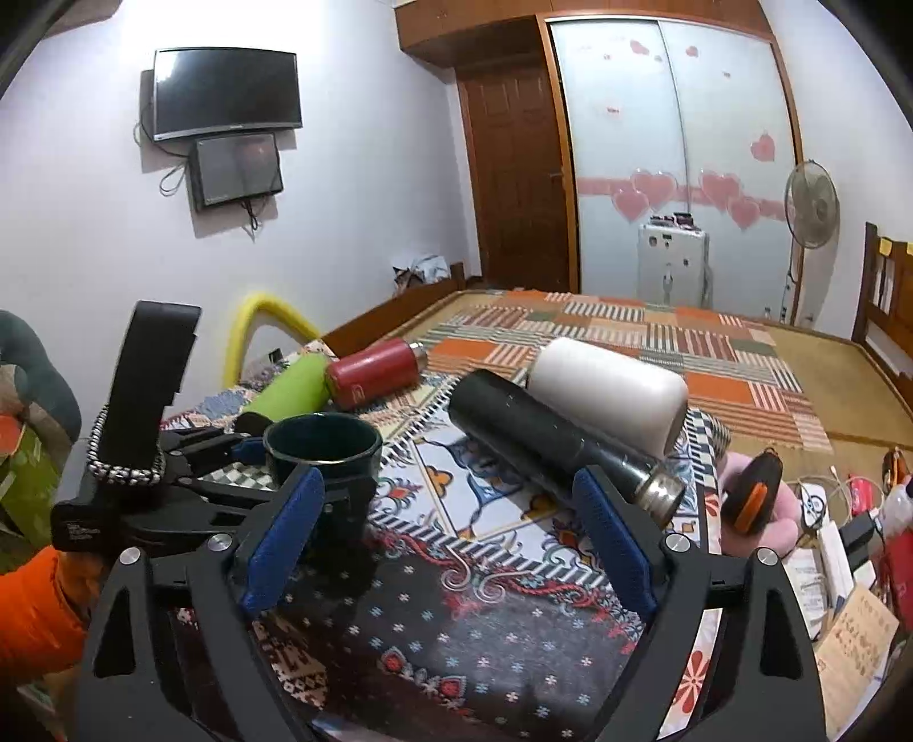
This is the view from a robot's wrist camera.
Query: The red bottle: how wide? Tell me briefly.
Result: 0.061 m wide.
